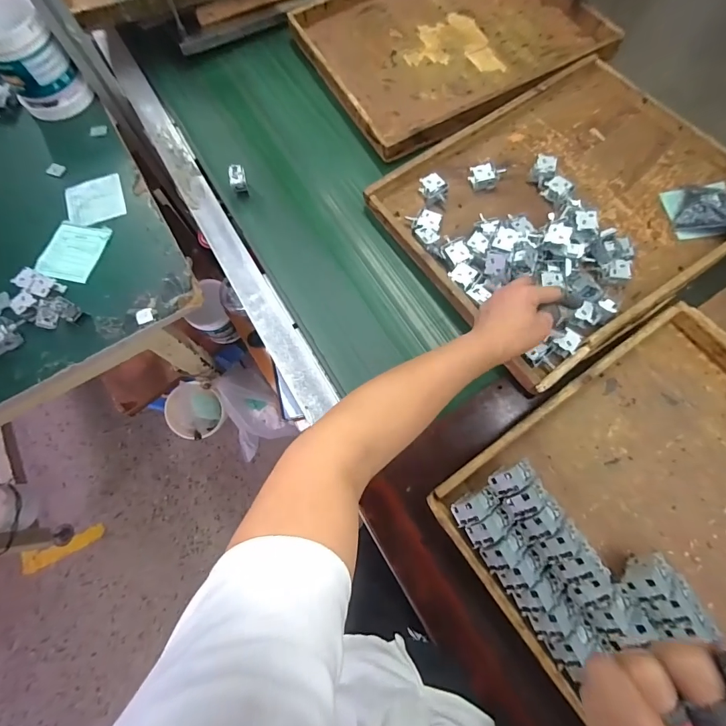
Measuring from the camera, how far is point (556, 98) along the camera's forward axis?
25.32 inches

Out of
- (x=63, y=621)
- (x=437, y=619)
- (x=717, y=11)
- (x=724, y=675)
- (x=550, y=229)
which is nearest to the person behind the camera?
(x=724, y=675)

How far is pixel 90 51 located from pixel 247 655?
86.9 cm

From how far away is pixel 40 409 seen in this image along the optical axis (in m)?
1.185

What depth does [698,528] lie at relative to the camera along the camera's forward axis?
1.447 feet

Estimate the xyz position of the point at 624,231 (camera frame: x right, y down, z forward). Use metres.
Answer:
(0.387, -0.197, 0.558)

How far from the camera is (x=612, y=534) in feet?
1.481

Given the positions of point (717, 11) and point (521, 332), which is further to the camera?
point (717, 11)

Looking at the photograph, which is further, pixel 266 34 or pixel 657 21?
pixel 657 21

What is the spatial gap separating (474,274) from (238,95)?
566 millimetres

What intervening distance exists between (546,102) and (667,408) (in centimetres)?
54.2

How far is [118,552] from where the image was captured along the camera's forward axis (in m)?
1.124

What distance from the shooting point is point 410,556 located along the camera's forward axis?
18.90 inches

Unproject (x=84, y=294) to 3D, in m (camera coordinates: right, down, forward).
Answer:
(-0.407, -0.103, 0.561)

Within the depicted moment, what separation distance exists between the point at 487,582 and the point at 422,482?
0.122m

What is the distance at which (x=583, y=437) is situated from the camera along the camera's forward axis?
0.479 m

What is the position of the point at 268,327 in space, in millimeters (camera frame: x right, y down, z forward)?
(-139, -56, 570)

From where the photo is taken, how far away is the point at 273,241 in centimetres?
61.4

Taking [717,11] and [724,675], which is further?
[717,11]

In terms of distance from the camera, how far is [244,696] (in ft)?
0.507

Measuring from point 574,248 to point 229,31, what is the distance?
0.728 m

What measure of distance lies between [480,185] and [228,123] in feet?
1.530

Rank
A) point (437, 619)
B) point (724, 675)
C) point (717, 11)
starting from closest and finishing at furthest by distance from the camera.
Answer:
1. point (724, 675)
2. point (437, 619)
3. point (717, 11)
